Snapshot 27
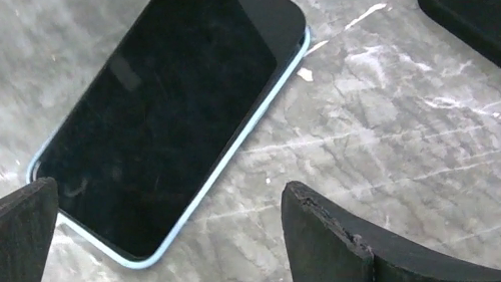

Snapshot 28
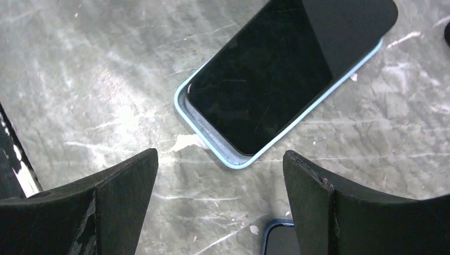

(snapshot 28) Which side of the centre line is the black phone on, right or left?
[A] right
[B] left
A
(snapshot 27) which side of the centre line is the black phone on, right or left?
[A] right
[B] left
B
